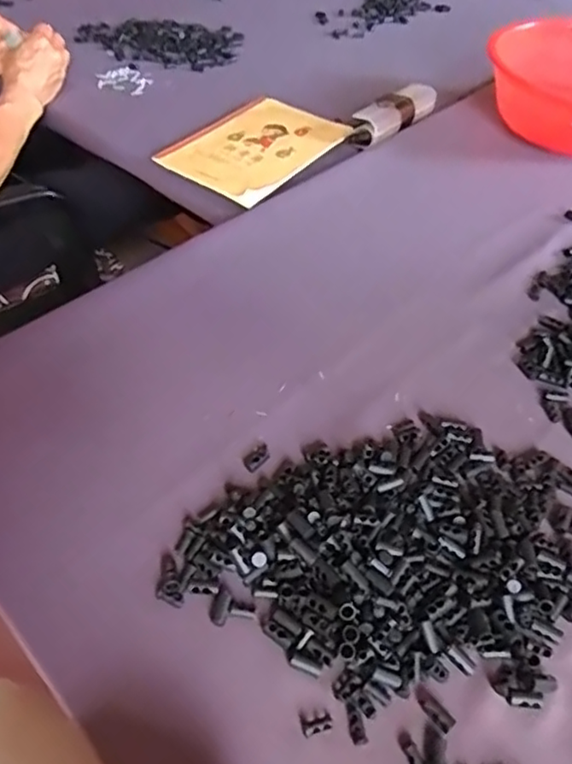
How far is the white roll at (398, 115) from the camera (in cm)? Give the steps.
Opposite edges: (348, 139), (436, 91)
True span: about 12.4 cm
Span in pixels = sqrt((436 - 348)^2 + (139 - 91)^2) = 100 px
Focal length: about 600 px
Distance from the camera = focal length * true span / span in pixels = 600 * 12.4 / 100 = 74.4 cm
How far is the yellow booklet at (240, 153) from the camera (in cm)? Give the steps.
Opposite edges: (152, 159), (353, 129)
True span: about 24.4 cm
Span in pixels = sqrt((353 - 152)^2 + (159 - 129)^2) = 203 px
Distance from the camera = focal length * true span / span in pixels = 600 * 24.4 / 203 = 72.1 cm
